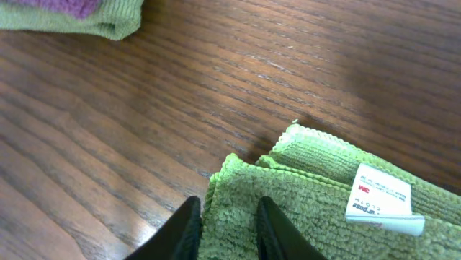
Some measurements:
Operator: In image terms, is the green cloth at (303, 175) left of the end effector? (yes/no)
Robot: no
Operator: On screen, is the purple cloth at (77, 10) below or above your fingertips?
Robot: above
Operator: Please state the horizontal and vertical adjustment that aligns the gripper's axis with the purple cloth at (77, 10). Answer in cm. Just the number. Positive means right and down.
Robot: (-6.6, -7.6)
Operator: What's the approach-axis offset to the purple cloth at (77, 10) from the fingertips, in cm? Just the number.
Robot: 4.1
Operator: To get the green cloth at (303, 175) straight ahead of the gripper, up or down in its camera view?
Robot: up
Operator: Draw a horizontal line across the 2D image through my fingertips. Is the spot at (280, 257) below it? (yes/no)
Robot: yes
